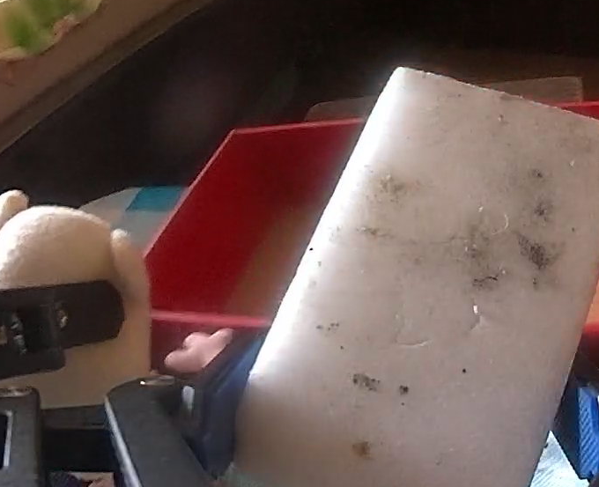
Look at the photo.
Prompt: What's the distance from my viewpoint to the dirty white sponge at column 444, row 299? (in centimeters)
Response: 11.6 cm

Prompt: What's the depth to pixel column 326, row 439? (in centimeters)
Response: 11.2 cm

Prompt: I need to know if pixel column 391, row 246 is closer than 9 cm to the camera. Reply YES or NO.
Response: NO

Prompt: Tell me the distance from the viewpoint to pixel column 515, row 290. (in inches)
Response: 4.5 in

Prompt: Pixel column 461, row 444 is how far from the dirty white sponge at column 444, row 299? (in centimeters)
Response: 2.6 cm

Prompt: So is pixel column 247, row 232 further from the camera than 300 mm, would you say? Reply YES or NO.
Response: YES

